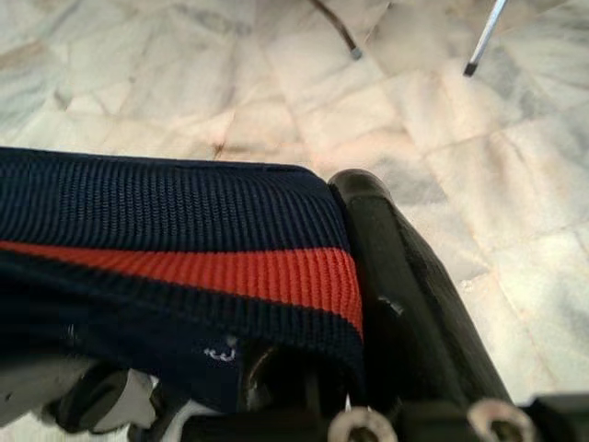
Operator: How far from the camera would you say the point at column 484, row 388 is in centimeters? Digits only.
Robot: 7.7
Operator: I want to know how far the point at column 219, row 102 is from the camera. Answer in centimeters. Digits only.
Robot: 106.8
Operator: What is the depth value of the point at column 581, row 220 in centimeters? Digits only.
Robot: 75.3
